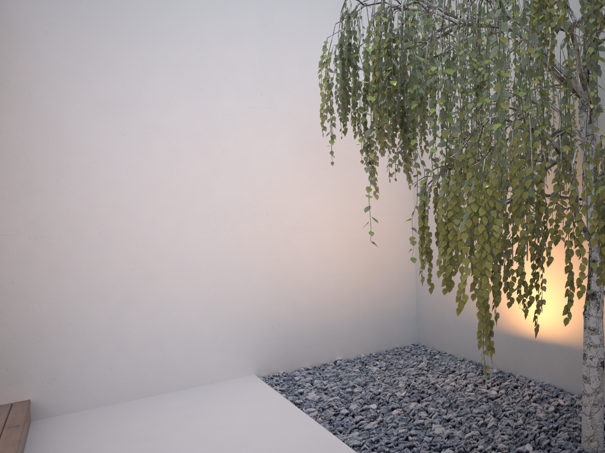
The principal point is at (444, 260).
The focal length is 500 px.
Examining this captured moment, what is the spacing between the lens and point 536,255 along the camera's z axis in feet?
5.12

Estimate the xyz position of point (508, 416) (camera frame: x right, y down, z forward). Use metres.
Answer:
(0.40, 0.90, 2.85)

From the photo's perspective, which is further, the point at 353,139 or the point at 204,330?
the point at 353,139

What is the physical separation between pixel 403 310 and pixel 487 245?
330cm

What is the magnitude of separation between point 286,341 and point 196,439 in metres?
1.30

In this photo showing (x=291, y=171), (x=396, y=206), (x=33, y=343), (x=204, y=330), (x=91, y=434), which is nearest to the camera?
(x=91, y=434)

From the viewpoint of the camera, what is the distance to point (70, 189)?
305 centimetres

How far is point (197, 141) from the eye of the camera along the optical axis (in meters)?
3.45

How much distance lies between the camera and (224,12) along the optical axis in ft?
11.5

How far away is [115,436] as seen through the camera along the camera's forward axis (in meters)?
2.72

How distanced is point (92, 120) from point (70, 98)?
6.3 inches

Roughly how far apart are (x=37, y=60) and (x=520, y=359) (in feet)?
11.8

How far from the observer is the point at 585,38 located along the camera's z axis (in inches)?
53.6

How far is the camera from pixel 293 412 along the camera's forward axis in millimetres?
2973

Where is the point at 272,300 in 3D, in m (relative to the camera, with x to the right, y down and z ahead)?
(-1.30, 0.31, 3.82)

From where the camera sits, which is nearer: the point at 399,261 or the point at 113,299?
the point at 113,299

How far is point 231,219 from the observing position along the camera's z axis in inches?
142

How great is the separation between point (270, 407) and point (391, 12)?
234 cm

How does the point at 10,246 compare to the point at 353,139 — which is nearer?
the point at 10,246

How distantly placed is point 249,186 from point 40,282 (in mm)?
1376

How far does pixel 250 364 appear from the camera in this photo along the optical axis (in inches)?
147

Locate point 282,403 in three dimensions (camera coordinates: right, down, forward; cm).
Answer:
(-99, 90, 313)

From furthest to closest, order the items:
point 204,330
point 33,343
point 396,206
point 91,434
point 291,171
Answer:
point 396,206 → point 291,171 → point 204,330 → point 33,343 → point 91,434
